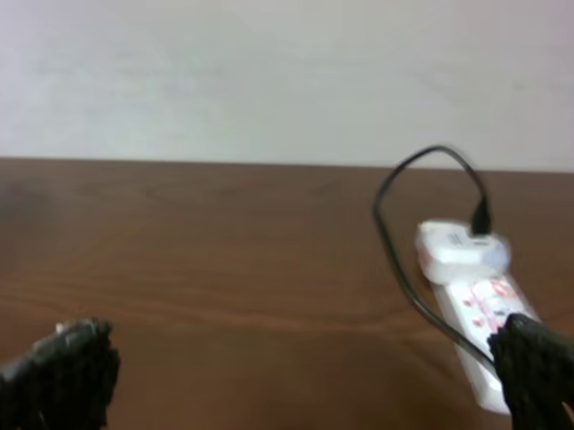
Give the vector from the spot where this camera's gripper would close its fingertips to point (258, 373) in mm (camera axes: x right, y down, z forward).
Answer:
(-22, 82, 191)

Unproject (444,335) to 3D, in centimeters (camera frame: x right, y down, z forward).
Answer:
(12.7, 9.7, 31.0)

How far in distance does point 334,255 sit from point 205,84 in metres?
0.330

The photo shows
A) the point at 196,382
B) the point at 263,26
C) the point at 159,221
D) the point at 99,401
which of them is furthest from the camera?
the point at 263,26

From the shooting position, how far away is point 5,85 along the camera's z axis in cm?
58.4

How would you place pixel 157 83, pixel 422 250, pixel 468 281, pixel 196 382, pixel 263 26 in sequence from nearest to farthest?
pixel 196 382, pixel 468 281, pixel 422 250, pixel 263 26, pixel 157 83

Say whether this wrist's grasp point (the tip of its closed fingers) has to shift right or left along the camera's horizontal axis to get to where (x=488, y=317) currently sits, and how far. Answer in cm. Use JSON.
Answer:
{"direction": "right", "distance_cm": 15.4}

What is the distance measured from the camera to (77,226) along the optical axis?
0.471m

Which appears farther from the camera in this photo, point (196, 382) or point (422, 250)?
point (422, 250)

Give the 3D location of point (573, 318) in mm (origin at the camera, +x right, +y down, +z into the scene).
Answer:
(247, 89, 326)

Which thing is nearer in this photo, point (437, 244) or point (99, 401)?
point (99, 401)

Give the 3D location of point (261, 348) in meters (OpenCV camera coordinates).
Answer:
(-0.020, 0.105, 0.305)

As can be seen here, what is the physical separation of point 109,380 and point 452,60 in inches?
22.65

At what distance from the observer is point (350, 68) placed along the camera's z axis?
1.788 feet

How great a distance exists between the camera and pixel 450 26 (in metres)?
0.509

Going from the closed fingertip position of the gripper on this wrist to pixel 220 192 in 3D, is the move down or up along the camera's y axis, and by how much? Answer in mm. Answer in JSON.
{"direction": "up", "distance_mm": 65}

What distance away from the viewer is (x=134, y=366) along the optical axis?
0.294 metres

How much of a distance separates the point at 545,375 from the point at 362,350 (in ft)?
0.767

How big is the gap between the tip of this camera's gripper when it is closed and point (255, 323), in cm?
24.1

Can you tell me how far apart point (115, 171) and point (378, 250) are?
1.404 ft

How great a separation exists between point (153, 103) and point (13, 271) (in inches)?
11.99

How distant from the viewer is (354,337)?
311 millimetres

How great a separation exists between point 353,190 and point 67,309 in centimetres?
36.1

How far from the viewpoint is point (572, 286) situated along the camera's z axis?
359mm

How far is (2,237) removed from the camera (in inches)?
17.94

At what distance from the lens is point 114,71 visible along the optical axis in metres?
0.564

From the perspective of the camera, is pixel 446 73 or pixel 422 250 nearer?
pixel 422 250
